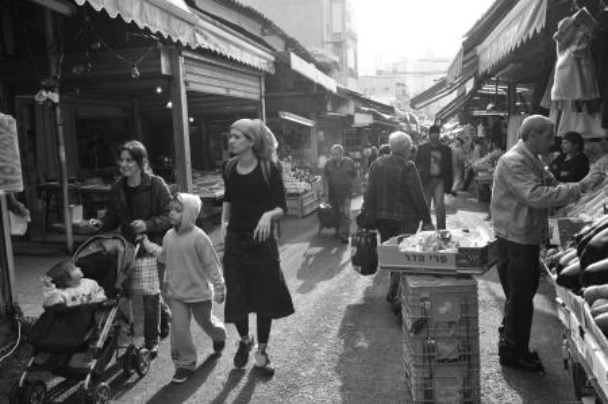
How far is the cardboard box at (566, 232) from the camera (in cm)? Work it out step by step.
Edge pixels: (548, 223), (587, 223)
Physical size ≈ 32.4 cm
Size in pixels = 587 − 548 = 39 px
Focal length ≈ 570 px
Depth = focal length × physical size / size in pixels = 570 × 32.4 / 39 = 473.5 cm
